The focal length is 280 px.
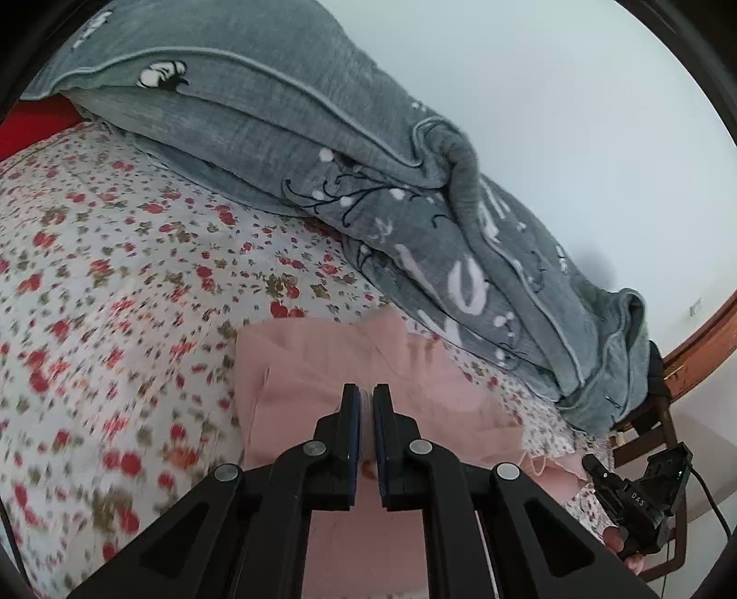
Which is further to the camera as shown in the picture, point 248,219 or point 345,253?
point 345,253

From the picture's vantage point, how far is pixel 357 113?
27.8cm

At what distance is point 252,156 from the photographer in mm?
272

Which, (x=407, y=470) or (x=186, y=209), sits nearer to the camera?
(x=407, y=470)

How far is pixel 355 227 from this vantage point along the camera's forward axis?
345 millimetres

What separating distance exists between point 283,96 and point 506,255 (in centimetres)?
38.7

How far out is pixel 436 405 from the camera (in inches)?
13.30

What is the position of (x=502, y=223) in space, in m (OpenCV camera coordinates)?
(0.257, -0.179, 0.460)

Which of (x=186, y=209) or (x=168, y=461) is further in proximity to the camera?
(x=186, y=209)

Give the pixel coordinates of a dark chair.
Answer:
[654, 415]

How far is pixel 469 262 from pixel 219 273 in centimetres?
32.1

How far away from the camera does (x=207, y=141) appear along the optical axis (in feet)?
0.817

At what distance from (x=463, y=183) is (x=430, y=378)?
272 millimetres

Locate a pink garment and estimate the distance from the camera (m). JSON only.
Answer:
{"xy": [323, 364], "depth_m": 0.273}

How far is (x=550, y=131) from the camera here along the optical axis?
1.458ft

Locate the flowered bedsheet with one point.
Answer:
[115,258]

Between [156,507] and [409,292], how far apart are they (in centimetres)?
39.3

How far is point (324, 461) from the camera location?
0.236 feet

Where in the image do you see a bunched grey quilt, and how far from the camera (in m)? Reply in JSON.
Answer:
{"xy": [369, 161], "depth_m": 0.311}

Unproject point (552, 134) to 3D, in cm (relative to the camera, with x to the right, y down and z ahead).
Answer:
(44.3, -43.7, 44.8)

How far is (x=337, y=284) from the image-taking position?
367 millimetres
